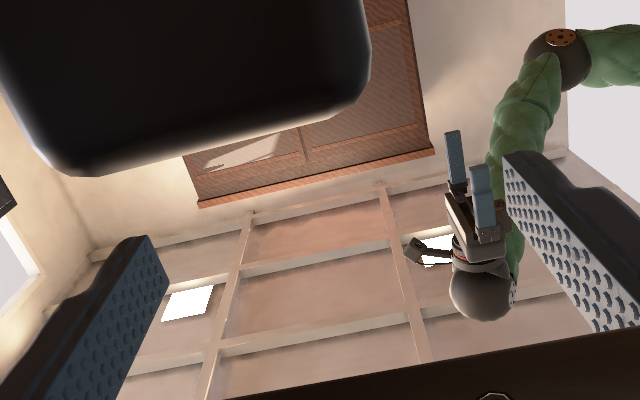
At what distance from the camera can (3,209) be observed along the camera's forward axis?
5.200 ft

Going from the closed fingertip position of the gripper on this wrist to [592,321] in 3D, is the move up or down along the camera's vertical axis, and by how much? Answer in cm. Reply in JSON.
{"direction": "down", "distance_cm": 1.8}

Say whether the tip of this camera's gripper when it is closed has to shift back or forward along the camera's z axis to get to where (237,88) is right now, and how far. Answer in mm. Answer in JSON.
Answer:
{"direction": "back", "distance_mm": 92}

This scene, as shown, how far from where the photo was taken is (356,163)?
3.61 meters

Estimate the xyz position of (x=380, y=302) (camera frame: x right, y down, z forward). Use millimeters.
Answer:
(424, 719, 3395)

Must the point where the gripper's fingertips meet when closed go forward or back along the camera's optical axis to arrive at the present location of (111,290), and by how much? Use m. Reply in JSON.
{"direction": "back", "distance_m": 0.025}

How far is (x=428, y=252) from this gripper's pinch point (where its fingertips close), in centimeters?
54.0

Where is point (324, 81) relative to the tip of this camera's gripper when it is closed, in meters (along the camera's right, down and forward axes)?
(-0.001, -0.022, -0.092)

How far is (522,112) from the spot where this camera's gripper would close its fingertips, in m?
0.75

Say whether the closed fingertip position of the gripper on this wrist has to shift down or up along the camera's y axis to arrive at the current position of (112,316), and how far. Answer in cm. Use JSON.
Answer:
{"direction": "down", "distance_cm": 2.3}

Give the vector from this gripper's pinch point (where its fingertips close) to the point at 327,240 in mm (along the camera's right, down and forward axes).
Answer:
(65, 354, 4164)

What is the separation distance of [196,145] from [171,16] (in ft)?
0.06

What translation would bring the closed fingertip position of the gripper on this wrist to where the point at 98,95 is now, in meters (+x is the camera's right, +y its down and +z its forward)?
(-0.029, -0.020, -0.092)

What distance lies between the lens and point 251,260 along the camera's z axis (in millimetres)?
4340

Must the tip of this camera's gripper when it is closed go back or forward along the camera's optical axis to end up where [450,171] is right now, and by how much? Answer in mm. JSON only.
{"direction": "forward", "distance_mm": 512}

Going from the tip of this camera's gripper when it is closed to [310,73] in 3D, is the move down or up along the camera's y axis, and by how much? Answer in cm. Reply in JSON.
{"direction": "up", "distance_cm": 2.3}

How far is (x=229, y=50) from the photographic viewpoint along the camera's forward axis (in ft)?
0.19

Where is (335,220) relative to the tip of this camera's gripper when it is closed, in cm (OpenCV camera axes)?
(14.6, 18.8, 445.2)

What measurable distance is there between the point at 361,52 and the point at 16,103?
0.04m

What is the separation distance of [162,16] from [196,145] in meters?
0.02
